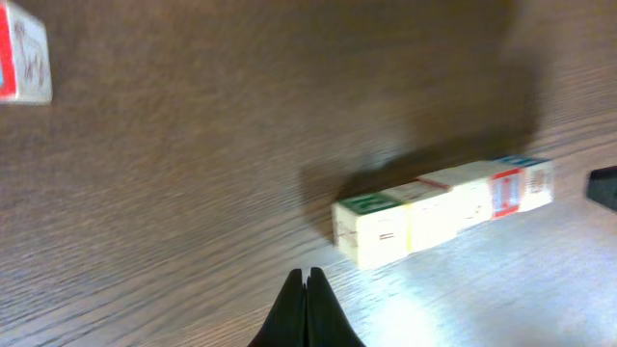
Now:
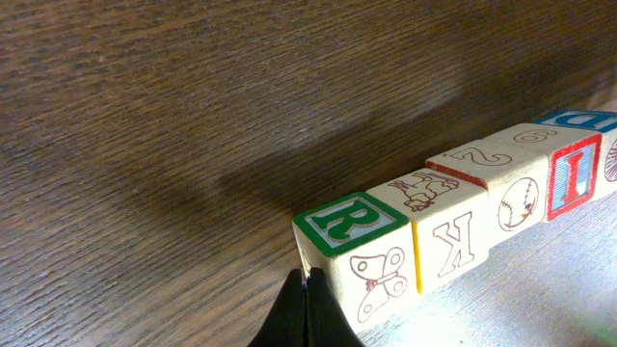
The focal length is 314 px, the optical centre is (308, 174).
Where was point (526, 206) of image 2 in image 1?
[478, 207]
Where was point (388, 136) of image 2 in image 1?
[393, 158]
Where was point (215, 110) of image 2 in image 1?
[302, 129]
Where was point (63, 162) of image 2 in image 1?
[229, 144]
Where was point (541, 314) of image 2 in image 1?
[504, 320]
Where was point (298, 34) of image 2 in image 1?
[348, 95]
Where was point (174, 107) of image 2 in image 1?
[283, 125]
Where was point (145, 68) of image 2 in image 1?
[274, 104]
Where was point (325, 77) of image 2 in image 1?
[360, 119]
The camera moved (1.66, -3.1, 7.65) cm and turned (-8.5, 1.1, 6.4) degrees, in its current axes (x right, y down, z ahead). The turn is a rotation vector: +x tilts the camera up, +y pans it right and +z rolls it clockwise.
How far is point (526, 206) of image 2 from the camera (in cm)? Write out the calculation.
Same point in image 1: (478, 207)
Lens distortion: small
With the camera's turn undone = (478, 207) rotated by (8.5, -1.1, -6.4) degrees = (470, 142)
Disparity in y = 142 - 206 = -64 px
Pixels from centre = 142 - 174 = -32 px
Depth = (focal length * move down - pixels from centre * move ahead) / disparity = (314 * (-3.1) - (-32) * 7.65) / (-64) = (-973.4 - (-244.8)) / (-64) = -728.6 / (-64) = 11.4 cm
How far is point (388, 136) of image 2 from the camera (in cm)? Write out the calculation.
Same point in image 1: (393, 158)
Lens distortion: small
With the camera's turn undone = (393, 158) rotated by (8.5, -1.1, -6.4) degrees = (383, 102)
Disparity in y = 102 - 136 = -34 px
Pixels from centre = 102 - 174 = -72 px
Depth = (focal length * move down - pixels from centre * move ahead) / disparity = (314 * (-3.1) - (-72) * 7.65) / (-34) = (-973.4 - (-550.8)) / (-34) = -422.6 / (-34) = 12.4 cm
